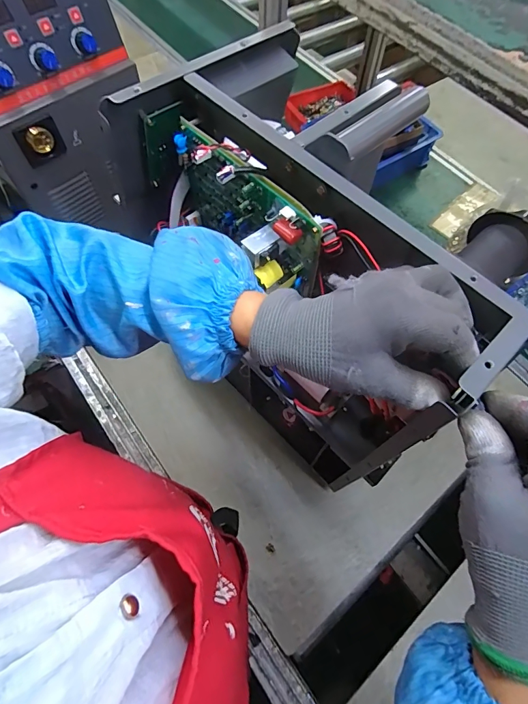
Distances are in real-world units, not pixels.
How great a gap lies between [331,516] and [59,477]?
0.482m

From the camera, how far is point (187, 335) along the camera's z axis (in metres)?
0.267

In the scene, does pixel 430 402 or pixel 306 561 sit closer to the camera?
pixel 430 402

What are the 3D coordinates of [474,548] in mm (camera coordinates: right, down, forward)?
(114, 106, 212)

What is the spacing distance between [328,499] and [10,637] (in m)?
0.528

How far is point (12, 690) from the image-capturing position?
0.148m

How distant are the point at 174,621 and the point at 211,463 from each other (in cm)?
40.6

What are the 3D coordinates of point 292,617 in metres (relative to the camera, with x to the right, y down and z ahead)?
(0.042, 0.371, 0.571)

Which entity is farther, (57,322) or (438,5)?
(438,5)

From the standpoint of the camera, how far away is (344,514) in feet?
2.057

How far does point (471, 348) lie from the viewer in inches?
8.97

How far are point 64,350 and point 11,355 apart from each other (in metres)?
0.080

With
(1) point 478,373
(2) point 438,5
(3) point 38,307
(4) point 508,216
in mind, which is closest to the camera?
(1) point 478,373

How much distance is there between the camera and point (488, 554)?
0.205 m

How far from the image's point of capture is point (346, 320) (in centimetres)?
23.2

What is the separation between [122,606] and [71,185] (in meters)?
0.649

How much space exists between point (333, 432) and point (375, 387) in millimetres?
230

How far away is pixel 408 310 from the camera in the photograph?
0.717 feet

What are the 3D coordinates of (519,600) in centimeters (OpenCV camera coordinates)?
(12.9, 12.5, 19.6)

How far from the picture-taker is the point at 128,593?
21.0 centimetres

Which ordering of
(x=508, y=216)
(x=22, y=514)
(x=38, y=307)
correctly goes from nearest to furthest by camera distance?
(x=22, y=514)
(x=38, y=307)
(x=508, y=216)

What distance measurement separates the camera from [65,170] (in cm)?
62.6

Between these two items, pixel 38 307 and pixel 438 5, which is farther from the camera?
pixel 438 5
